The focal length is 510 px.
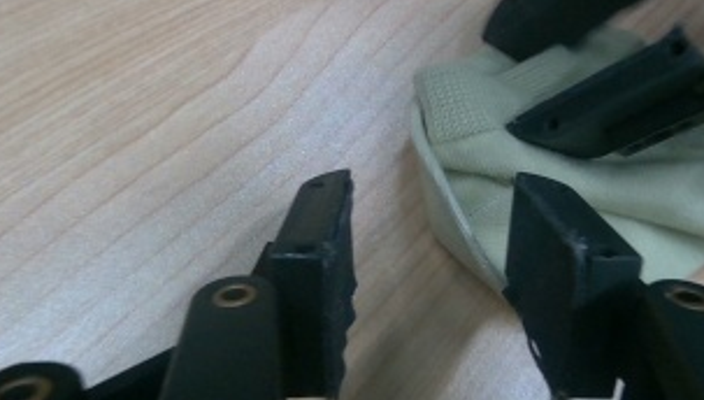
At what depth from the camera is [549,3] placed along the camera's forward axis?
0.379 feet

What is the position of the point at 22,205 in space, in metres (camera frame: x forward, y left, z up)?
(0.115, 0.072, -0.001)

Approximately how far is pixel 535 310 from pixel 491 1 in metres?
0.108

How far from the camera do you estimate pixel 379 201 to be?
0.123 meters

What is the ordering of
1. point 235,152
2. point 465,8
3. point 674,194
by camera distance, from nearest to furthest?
point 674,194 → point 235,152 → point 465,8

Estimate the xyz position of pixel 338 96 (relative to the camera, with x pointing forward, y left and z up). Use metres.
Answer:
(0.134, 0.003, 0.027)

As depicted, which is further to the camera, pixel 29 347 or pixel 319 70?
pixel 319 70

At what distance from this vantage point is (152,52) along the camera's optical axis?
0.440 ft

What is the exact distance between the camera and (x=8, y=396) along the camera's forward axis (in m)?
0.058

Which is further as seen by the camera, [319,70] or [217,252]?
[319,70]

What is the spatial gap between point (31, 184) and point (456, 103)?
9.7cm

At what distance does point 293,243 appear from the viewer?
7.5 centimetres

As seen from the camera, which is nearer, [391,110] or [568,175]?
[568,175]

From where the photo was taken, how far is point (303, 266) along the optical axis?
0.236 feet

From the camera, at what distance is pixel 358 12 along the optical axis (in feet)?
0.479

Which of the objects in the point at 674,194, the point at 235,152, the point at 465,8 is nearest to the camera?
the point at 674,194

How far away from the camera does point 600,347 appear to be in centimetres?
6.9

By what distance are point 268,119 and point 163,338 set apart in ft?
0.186

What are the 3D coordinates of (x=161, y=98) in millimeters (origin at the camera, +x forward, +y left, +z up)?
(129, 47, 25)

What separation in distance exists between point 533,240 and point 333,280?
33mm

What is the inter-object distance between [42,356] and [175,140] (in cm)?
5.3

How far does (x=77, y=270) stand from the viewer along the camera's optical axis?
0.362 feet
